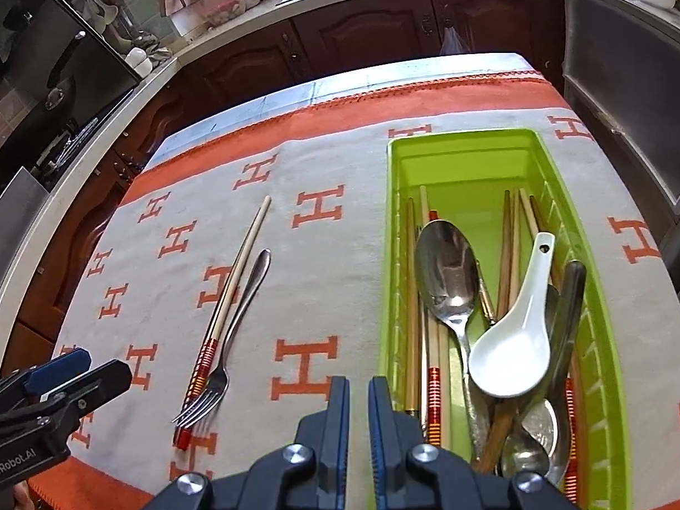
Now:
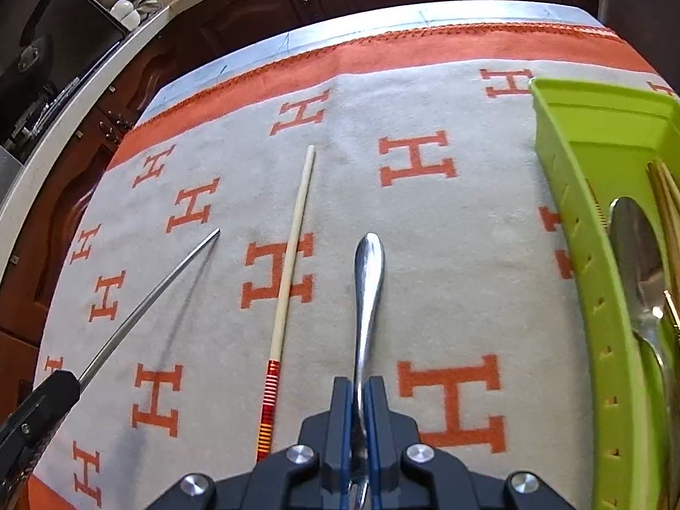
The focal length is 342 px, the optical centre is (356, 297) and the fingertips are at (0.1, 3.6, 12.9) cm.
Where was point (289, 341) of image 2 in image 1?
[221, 327]
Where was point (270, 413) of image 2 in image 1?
[204, 370]
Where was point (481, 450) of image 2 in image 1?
[319, 398]
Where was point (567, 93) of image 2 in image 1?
[425, 145]
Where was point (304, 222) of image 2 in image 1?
[242, 252]
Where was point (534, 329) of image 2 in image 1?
[366, 319]
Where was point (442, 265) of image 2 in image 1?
[314, 278]
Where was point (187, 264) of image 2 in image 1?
[168, 280]
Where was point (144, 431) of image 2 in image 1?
[128, 388]
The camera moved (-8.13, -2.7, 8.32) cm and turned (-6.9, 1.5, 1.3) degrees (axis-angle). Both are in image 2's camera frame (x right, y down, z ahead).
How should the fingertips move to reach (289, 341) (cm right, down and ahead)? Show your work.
In image 1: (221, 327)
Lens distortion: too large to triangulate
Depth ≈ 17.2 cm
Right of the camera ≈ -3.5 cm
Down from the camera ≈ 2.3 cm
Offset = (right, down, depth) − fingertips = (-3.5, 2.3, 17.2) − (0.1, 3.6, 12.9) = (-3.6, -1.3, 4.3) cm
Between the fingers? no
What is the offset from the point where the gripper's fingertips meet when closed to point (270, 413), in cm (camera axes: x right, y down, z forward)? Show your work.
In image 1: (204, 370)
Lens distortion: significant, but it mostly cancels in the depth
Corrected for the turn = (204, 370) rotated by (6.9, -1.5, -1.3) degrees = (197, 332)
Parallax in y = 332 − 413 = -81 px
Pixels from centre = 332 − 297 = 35 px
Depth = (focal length × move down − pixels from centre × move ahead) / parallax = (342 × (-2.7) − 35 × 8.32) / (-81) = (-923.4 − 291.2) / (-81) = -1214.6 / (-81) = 15.0 cm
Right of the camera ≈ -4.0 cm
Down from the camera ≈ 5.4 cm
Offset = (right, down, depth) − fingertips = (-4.0, 5.4, 15.0) − (0.1, 3.6, 12.9) = (-4.1, 1.8, 2.1) cm
Between the fingers? no
